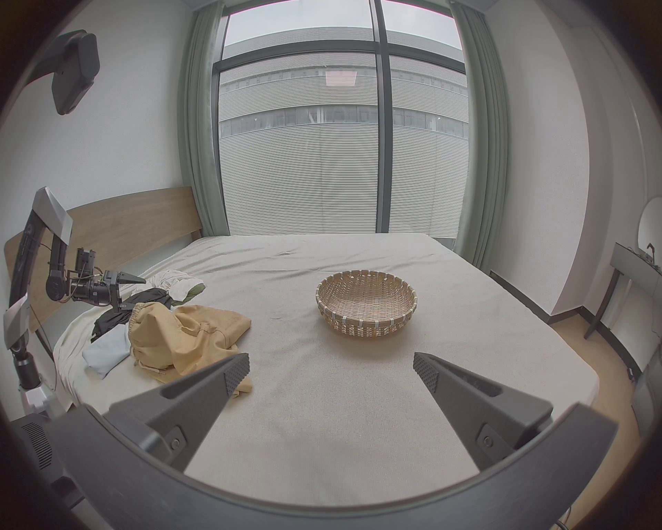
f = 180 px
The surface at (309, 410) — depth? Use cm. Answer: About 26.4 cm.
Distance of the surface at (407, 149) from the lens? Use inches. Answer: Close to 45.4 in.
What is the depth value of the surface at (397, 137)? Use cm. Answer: 112.1 cm.
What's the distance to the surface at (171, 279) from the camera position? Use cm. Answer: That's 61.9 cm.
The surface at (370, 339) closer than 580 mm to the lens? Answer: Yes.
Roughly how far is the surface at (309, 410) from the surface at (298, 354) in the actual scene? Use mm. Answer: Straight line: 136 mm.
